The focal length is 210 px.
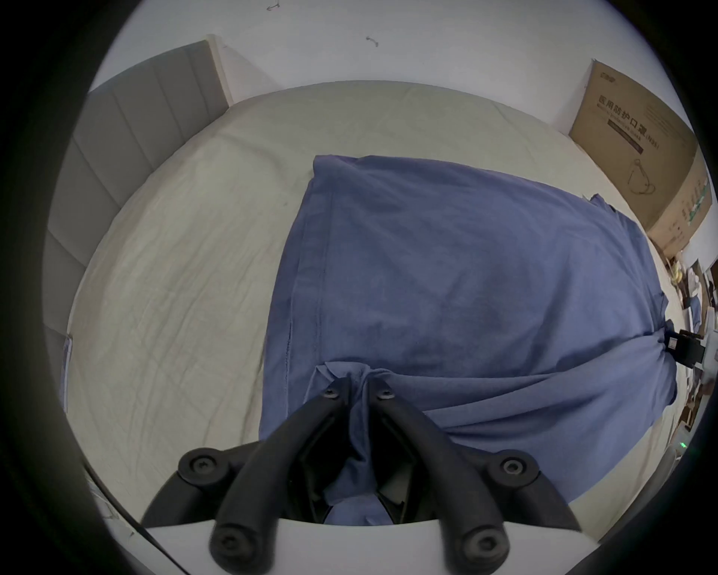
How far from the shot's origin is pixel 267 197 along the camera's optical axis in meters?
0.192

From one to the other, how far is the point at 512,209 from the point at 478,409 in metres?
0.187

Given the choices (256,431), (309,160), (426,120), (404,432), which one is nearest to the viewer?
(404,432)

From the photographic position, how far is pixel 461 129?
27.0cm

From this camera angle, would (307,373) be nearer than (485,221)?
Yes

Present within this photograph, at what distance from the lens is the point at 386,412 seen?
75mm

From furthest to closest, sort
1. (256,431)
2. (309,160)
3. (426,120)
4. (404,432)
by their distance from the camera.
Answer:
1. (426,120)
2. (309,160)
3. (256,431)
4. (404,432)

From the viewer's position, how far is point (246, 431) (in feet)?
0.337

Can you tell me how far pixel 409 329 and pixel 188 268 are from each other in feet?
0.660

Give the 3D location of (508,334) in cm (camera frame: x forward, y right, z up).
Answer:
(12.4, 10.5, -3.3)

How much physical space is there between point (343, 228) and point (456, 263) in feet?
0.296

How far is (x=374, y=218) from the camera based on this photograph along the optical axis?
16.4 centimetres

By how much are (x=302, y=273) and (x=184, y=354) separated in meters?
0.118

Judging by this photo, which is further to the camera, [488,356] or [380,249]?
[380,249]

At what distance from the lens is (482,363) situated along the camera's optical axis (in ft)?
0.389

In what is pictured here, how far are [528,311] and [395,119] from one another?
341 mm

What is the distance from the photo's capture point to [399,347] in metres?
0.123

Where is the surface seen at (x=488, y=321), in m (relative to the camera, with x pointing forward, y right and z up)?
(0.129, 0.090, -0.023)

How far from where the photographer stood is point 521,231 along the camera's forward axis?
15.8 centimetres

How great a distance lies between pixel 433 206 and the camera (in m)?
0.170

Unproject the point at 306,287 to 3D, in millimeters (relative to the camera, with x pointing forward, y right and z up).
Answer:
(140, -36, 0)

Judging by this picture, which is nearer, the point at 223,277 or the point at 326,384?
the point at 326,384

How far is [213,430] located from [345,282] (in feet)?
0.465
